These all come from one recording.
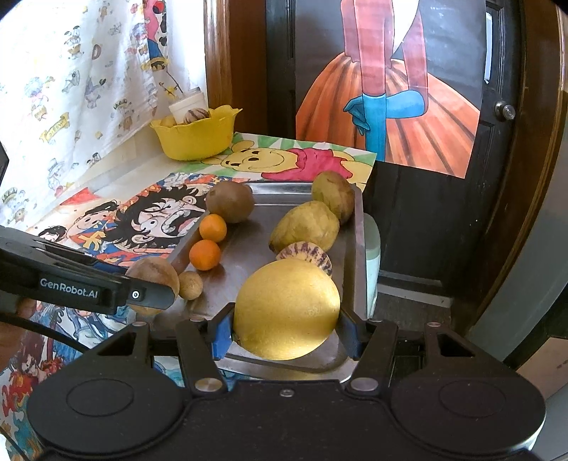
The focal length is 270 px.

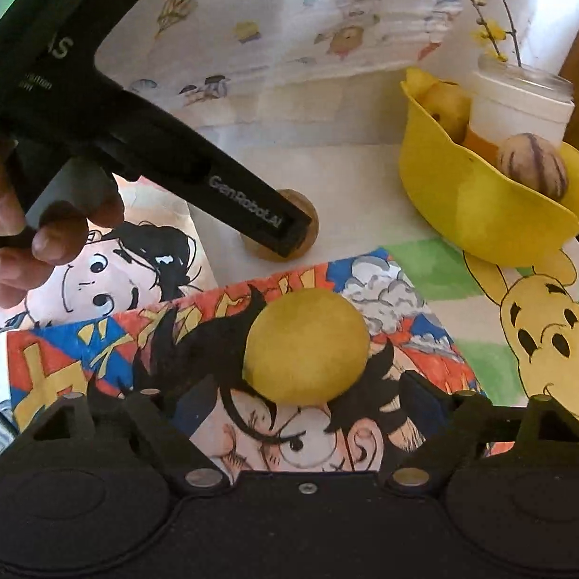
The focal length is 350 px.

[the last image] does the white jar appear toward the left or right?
right

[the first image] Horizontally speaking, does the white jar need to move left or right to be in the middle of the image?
right

